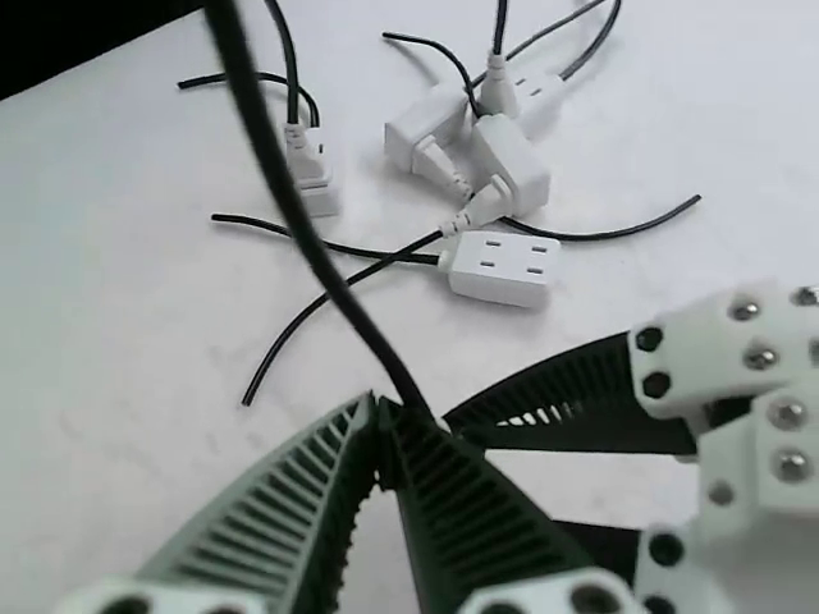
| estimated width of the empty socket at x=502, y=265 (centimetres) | 3.0 |
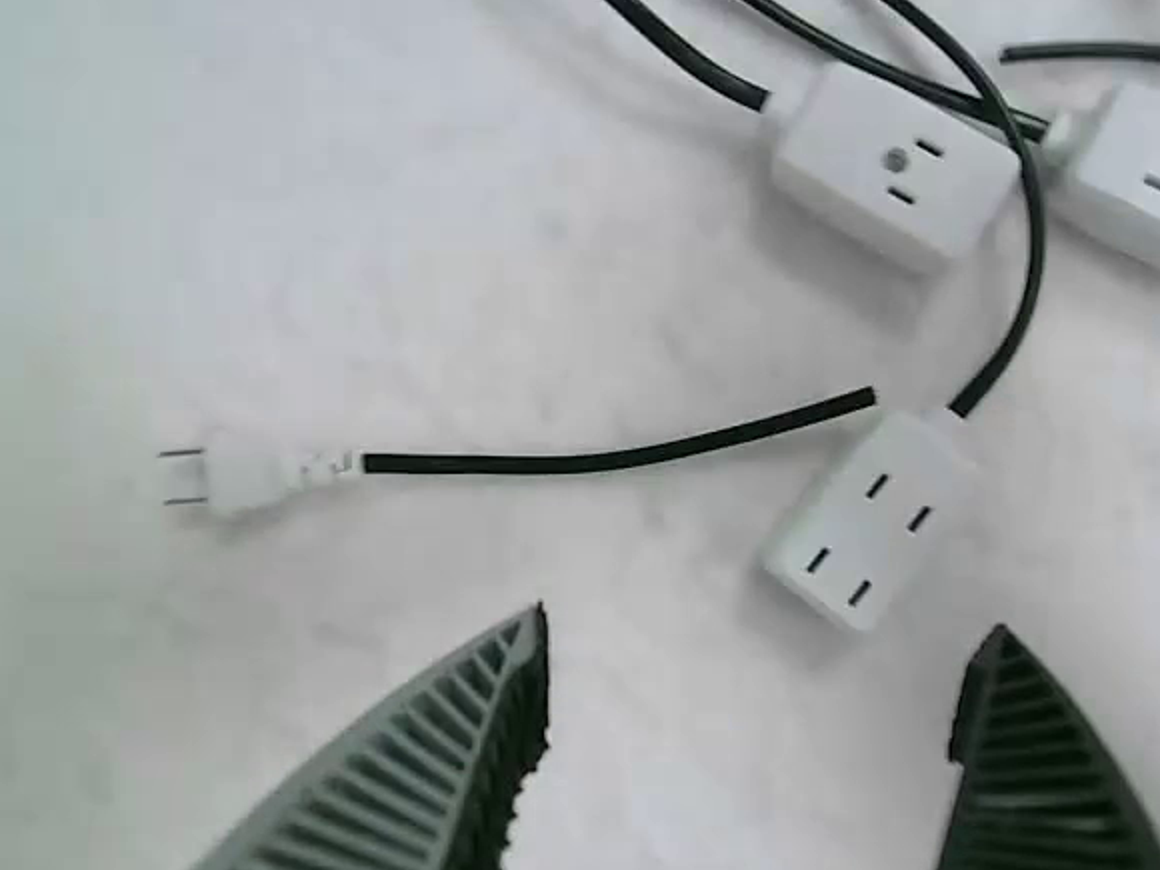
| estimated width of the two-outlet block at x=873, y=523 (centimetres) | 2.8 |
